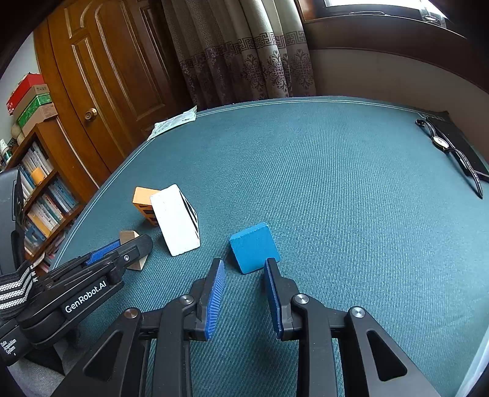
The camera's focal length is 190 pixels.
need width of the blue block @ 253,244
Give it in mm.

Somewhere near 29 mm.

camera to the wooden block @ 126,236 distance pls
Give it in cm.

It's 15.6 cm away.

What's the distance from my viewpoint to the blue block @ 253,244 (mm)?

Looks like 129 mm.

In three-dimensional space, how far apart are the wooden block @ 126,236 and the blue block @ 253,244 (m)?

Straight line: 0.124 m.

